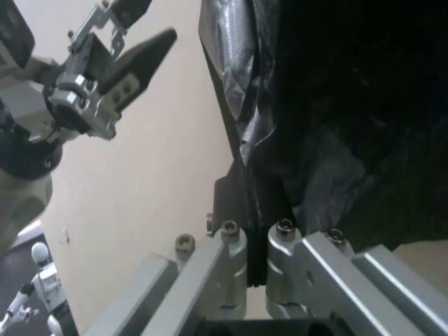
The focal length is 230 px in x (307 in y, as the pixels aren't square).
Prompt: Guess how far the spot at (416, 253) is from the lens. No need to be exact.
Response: Looks like 283 mm.

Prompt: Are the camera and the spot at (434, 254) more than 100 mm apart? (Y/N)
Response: Y

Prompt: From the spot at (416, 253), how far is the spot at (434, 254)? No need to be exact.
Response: About 17 mm.

